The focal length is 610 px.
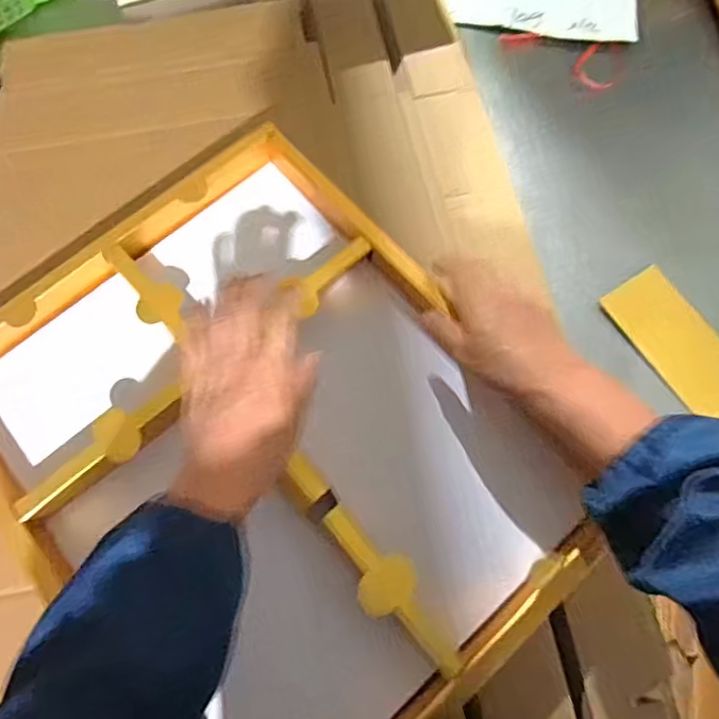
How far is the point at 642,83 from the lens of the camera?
0.791 metres

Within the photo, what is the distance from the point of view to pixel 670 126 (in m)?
0.781

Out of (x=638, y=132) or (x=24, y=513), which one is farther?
(x=638, y=132)

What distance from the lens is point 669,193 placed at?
77.9cm

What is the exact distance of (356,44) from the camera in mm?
676

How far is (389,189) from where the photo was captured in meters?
0.643

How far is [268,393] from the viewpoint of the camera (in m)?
0.381

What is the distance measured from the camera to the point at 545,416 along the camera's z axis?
433 millimetres

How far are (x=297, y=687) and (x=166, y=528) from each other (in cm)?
23.7

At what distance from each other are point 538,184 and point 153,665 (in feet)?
2.193

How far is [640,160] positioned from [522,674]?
23.91 inches

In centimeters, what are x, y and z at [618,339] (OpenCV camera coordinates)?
(28.7, -2.5, 71.1)

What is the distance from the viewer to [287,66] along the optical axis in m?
0.677

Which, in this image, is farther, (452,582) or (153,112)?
(153,112)

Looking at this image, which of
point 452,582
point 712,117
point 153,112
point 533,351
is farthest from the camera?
point 712,117

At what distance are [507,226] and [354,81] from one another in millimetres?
243

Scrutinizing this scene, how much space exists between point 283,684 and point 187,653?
0.616 feet

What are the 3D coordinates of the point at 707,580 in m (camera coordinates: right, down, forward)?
(0.186, 0.118, 0.357)

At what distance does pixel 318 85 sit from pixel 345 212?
0.725 feet

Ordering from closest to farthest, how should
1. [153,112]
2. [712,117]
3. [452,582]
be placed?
[452,582] → [153,112] → [712,117]

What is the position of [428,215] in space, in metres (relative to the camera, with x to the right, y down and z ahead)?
(0.069, -0.152, 0.631)

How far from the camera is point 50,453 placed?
0.494m

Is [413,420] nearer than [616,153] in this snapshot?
Yes
